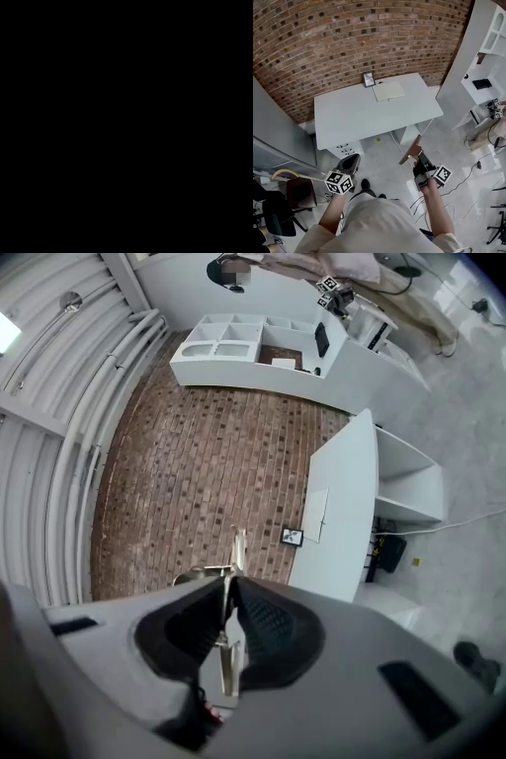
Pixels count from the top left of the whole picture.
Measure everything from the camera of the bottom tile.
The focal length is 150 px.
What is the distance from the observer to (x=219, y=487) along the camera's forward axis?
103.7cm

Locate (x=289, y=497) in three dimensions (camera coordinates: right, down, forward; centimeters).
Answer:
(25.9, -6.0, 106.4)

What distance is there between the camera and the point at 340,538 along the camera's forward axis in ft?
1.888

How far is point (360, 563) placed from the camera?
16.80 inches

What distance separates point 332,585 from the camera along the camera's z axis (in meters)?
0.540

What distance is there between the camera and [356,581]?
0.418 meters

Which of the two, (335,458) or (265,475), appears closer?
(335,458)

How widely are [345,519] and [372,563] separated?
80.9cm

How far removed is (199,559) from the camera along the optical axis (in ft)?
3.279

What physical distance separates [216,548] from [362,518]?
87.9cm

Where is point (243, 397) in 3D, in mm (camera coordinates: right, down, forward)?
(-62, -908, 1092)

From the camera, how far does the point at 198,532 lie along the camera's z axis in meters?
1.009

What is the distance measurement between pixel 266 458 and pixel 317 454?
36.1 cm

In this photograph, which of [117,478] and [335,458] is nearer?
[335,458]

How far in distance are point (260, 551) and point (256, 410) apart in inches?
43.13

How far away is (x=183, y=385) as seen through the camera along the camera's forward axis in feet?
3.512

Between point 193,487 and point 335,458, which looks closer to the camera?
point 335,458
